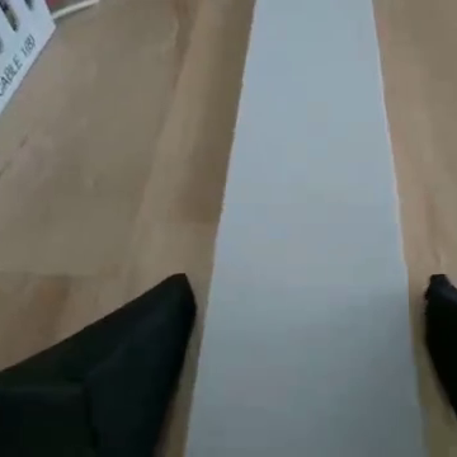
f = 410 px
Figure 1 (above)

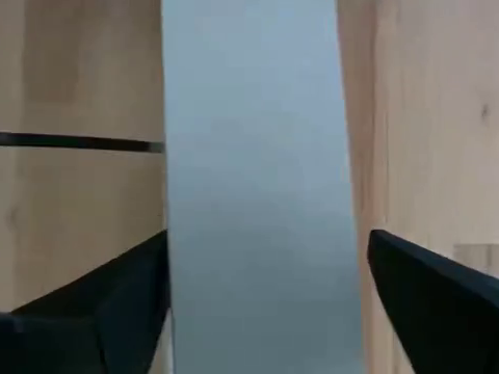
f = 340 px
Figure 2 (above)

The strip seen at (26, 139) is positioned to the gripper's left.
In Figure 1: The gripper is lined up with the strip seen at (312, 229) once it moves 0.001 meters to the right and 0.019 meters up.
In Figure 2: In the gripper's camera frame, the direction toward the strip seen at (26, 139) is up.
